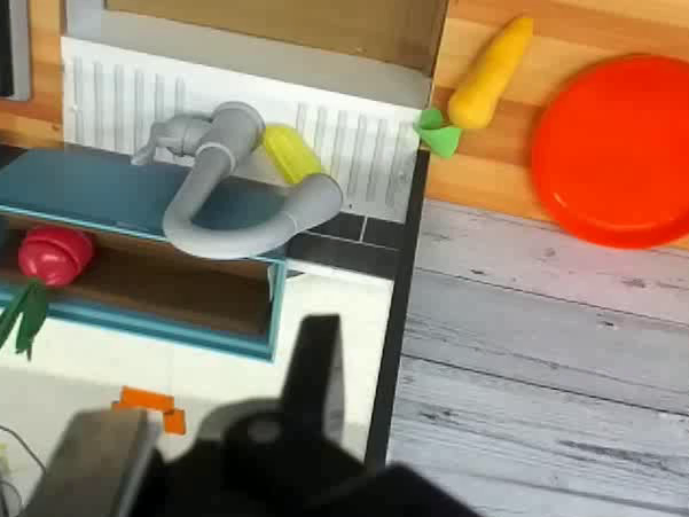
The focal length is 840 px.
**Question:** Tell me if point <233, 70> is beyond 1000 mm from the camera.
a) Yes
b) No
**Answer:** b

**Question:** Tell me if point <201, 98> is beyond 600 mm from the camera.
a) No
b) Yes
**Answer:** b

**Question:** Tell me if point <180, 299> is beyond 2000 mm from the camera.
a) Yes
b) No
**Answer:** b

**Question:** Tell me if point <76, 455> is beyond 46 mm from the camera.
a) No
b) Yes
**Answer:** b

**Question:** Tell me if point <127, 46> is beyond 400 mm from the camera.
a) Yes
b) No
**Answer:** a

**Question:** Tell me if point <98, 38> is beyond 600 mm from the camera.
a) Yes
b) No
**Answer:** a

